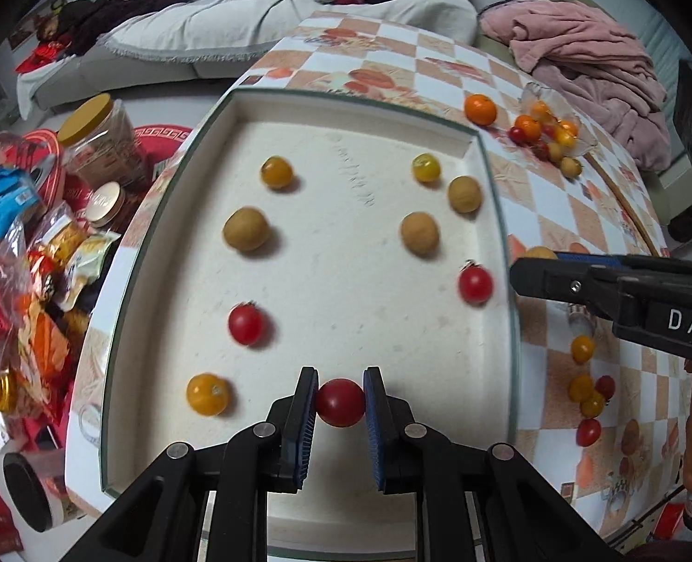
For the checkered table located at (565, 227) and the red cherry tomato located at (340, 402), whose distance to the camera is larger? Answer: The checkered table is the more distant one.
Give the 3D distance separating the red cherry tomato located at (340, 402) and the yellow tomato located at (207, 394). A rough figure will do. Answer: Looks like 6 cm.
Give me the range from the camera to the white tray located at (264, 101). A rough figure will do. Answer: It's roughly 19 cm from the lens.
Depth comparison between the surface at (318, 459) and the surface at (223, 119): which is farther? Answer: Probably the surface at (223, 119).
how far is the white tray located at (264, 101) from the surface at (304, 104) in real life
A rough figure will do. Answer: 3 cm
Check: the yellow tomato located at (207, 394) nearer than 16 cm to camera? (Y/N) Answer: Y
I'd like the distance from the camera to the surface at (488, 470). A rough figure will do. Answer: 6 cm from the camera.
